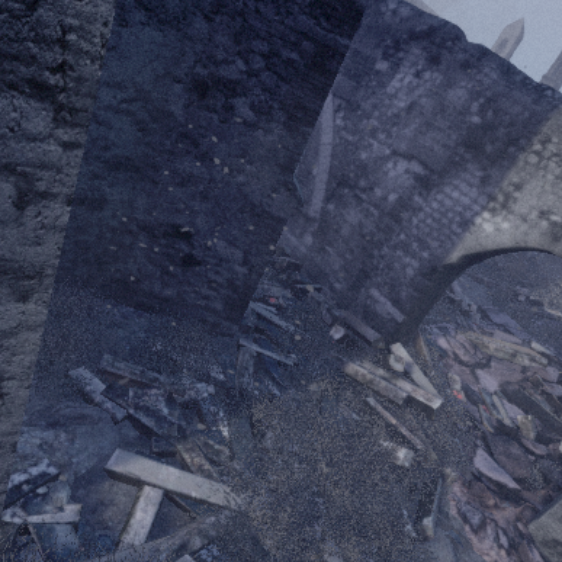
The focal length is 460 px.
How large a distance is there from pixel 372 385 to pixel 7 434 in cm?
448

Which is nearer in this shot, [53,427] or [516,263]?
[53,427]

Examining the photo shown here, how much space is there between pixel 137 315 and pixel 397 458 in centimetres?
358

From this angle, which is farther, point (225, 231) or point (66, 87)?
point (225, 231)

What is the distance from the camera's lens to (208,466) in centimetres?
426

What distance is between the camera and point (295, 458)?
4870mm

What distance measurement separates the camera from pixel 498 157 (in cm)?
592

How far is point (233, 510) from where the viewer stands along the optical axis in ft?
12.4

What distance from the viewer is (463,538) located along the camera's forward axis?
5174 mm

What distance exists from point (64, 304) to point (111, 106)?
7.46 feet

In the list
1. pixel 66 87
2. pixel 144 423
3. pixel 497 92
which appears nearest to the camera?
pixel 66 87

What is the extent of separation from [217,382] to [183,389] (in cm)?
48

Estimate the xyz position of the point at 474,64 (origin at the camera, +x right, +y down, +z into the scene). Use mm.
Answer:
(2537, -2835, 6194)

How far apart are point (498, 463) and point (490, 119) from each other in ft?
15.4

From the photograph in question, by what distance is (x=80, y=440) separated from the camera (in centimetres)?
411

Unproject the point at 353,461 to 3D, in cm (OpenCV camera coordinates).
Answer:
(77, 192, 490)

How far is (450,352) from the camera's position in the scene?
8.91 meters

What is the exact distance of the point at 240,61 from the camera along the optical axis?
4627 mm

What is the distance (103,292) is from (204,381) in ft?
5.88

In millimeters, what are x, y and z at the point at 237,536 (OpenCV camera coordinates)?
(-355, 2081, 3723)

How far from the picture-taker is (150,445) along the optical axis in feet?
14.2

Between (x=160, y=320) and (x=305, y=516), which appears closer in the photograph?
(x=305, y=516)

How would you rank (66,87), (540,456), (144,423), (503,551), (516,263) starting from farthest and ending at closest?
(516,263), (540,456), (503,551), (144,423), (66,87)
